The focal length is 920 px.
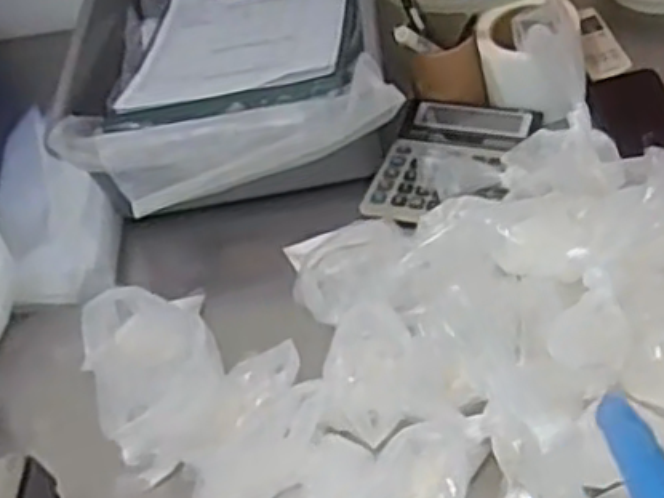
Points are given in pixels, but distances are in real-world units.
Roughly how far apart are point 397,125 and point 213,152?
0.206 m

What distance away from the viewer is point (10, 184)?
101.7 centimetres

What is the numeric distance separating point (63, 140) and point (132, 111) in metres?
0.079

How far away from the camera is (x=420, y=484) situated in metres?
0.678

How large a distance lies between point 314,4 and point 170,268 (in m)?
0.343

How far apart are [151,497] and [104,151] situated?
0.987 ft

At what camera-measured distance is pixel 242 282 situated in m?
1.022

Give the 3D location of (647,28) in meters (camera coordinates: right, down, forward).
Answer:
(0.381, -0.270, 1.062)

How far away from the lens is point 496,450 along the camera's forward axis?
0.672m

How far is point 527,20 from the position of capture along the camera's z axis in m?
0.854

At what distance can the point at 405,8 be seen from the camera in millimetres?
983

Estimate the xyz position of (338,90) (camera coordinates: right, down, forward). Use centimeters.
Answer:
(1.0, -14.6, 86.7)

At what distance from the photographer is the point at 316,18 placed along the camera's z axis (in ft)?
3.451

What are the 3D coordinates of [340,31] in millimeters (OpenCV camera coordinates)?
(14, -234, 1009)

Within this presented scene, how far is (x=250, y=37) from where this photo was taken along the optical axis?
1.051 meters

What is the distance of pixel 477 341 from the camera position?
0.698 m

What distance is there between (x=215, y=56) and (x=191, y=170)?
187 mm
